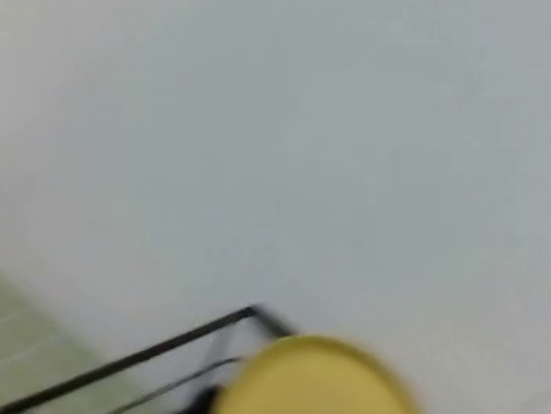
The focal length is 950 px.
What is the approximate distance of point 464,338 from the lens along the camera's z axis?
75.5cm

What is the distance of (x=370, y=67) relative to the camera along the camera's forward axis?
0.77 meters

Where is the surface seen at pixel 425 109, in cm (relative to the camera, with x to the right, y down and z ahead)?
(11.9, -7.7, 74.7)

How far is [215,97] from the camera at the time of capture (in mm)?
845

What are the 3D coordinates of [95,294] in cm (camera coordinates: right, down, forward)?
(-17.7, 8.6, 94.4)

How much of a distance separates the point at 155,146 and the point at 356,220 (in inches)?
8.36

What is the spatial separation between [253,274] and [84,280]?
20.0 centimetres

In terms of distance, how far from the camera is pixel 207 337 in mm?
880

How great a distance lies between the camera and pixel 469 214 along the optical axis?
73.9cm

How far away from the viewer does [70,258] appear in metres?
0.94

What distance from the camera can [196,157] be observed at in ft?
2.82

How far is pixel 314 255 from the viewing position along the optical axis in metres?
0.81

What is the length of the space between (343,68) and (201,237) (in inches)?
8.15

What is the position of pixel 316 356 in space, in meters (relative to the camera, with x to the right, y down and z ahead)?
(0.031, 0.114, 0.731)

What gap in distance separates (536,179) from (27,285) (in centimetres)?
47.8

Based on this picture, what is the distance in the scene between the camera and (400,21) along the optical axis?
750 mm

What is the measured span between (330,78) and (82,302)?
0.34 metres

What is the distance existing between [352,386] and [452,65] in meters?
0.26
